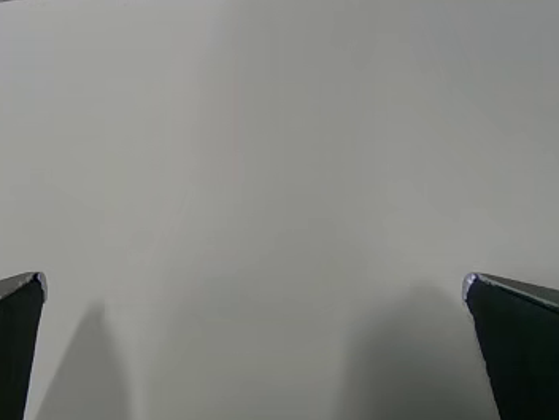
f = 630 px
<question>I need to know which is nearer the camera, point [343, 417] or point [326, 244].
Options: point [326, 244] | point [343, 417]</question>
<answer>point [343, 417]</answer>
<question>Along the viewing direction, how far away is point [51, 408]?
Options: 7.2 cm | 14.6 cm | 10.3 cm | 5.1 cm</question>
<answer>10.3 cm</answer>
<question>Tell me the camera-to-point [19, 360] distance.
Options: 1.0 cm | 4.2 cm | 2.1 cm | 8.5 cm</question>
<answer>8.5 cm</answer>
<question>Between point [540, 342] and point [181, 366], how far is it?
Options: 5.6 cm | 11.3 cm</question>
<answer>5.6 cm</answer>
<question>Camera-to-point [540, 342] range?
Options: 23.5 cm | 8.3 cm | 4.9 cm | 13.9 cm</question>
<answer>8.3 cm</answer>
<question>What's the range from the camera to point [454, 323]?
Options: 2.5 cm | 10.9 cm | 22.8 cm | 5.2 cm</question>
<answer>10.9 cm</answer>
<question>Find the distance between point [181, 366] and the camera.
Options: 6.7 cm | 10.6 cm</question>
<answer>10.6 cm</answer>
